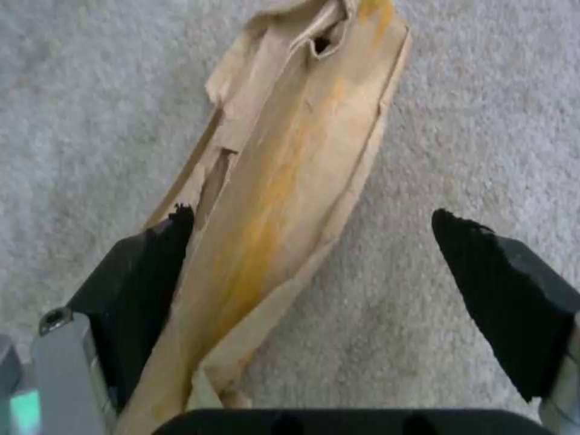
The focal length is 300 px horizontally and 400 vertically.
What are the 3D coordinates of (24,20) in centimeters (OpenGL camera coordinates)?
(-12.3, 6.8, -13.6)

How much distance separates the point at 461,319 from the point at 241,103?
0.468 ft

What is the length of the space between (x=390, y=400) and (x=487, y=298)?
7.1cm

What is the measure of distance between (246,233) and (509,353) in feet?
0.304

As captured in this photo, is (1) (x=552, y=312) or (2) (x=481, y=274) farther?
(2) (x=481, y=274)

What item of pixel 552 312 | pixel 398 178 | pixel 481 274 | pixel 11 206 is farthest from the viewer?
pixel 398 178

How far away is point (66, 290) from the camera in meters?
0.125

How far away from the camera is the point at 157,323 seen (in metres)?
0.095

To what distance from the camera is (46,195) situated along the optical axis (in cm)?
12.8

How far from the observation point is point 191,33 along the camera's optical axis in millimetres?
151

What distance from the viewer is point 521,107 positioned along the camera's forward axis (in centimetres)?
18.6

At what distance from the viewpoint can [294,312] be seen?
0.466ft

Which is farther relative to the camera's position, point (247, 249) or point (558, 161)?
point (558, 161)

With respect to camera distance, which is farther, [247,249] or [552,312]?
[247,249]

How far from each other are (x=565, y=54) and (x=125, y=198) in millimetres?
281

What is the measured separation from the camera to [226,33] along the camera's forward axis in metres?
0.154

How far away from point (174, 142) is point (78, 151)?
0.042m

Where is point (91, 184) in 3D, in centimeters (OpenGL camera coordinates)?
(-9.0, 1.1, -13.2)

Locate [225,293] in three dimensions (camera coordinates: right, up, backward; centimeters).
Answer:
(-2.5, -2.2, -11.3)

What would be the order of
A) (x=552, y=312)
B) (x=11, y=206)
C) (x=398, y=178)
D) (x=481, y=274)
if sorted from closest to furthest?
1. (x=552, y=312)
2. (x=481, y=274)
3. (x=11, y=206)
4. (x=398, y=178)

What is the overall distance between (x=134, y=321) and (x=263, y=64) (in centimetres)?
10.2

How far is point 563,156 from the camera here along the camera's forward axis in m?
0.188

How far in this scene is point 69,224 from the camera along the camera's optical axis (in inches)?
5.07
